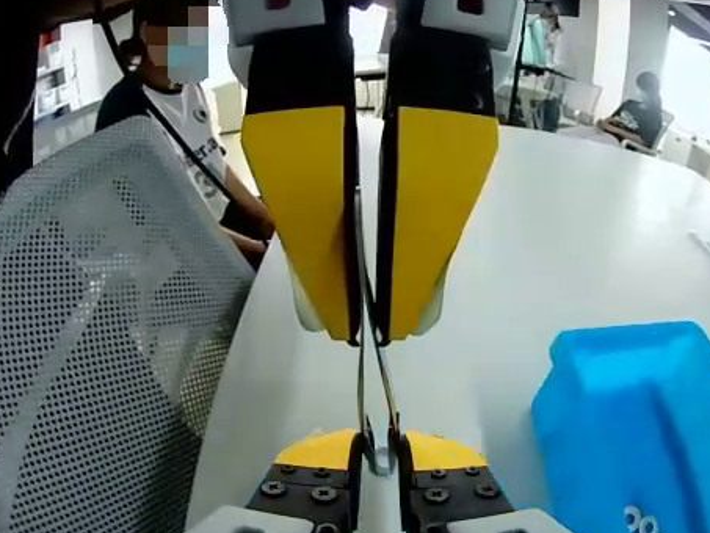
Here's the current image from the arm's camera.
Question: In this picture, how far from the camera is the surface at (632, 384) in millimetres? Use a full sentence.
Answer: From where the picture was taken, the surface at (632, 384) is about 141 mm away.

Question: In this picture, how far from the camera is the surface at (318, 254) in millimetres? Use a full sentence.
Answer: From where the picture was taken, the surface at (318, 254) is about 61 mm away.

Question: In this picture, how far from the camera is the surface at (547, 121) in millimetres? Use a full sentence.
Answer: From where the picture was taken, the surface at (547, 121) is about 1968 mm away.

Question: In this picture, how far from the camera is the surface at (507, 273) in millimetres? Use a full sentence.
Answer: From where the picture was taken, the surface at (507, 273) is about 245 mm away.

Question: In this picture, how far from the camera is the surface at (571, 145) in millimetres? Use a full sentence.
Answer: From where the picture was taken, the surface at (571, 145) is about 582 mm away.

